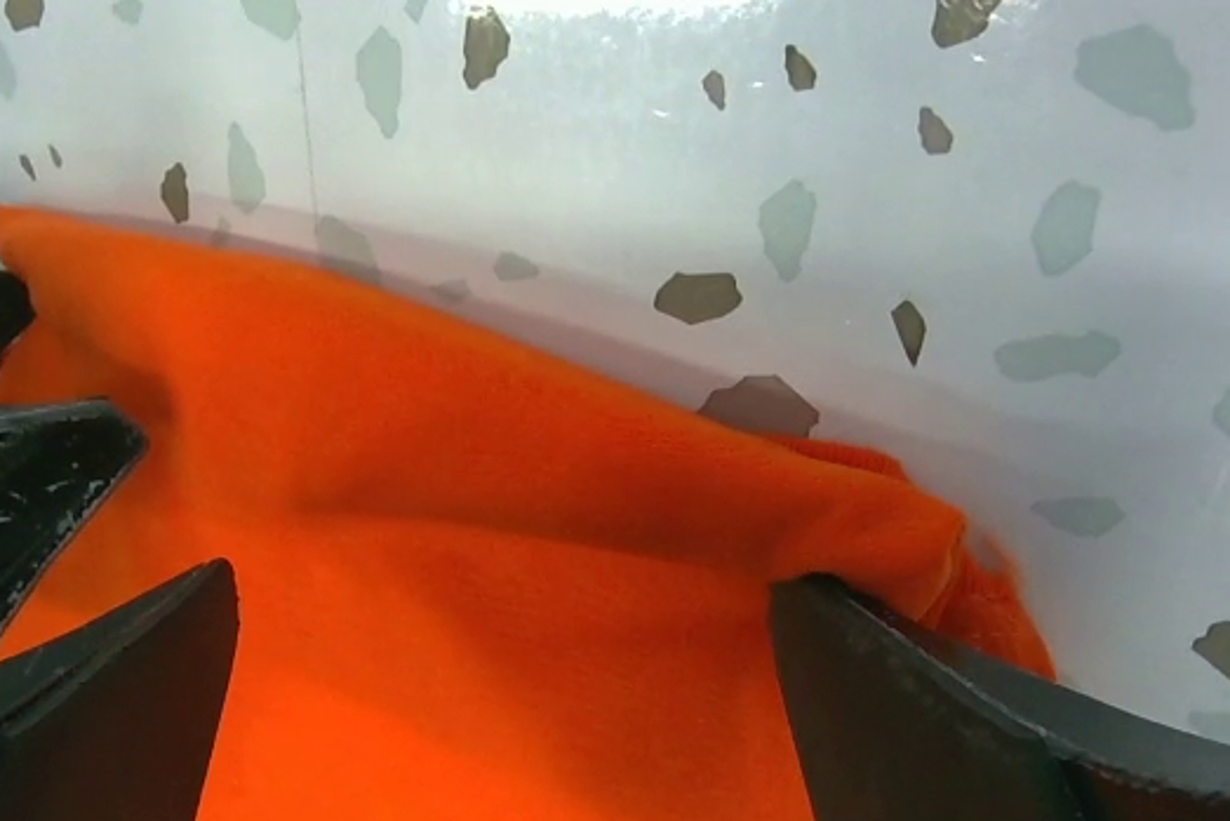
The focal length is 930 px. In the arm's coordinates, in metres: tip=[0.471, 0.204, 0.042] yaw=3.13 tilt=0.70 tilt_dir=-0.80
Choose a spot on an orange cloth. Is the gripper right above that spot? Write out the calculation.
Orange cloth: at (504, 793)
Going straight down, the gripper lands at: (542, 550)
Gap right in the picture ≈ -0.006 m
Gap up in the picture ≈ -0.056 m
Picture right, in the arm's axes = (cos(yaw), sin(yaw)) = (cos(3.13), sin(3.13)) = (-1.000, 0.012)
Picture up, in the arm's axes = (-sin(yaw), cos(yaw)) = (-0.012, -1.000)
Move = gap right × picture right + gap up × picture up = -0.006 × (-1.000, 0.012) + (-0.056) × (-0.012, -1.000) = (0.007, 0.056) m
Goal = tip + move = (0.471, 0.204) + (0.007, 0.056) = (0.478, 0.260) m
Length of the move = √(0.007² + 0.056²) = 0.056 m
Lined up (within 0.02 m)? 0.056 ≥ 0.02, so no
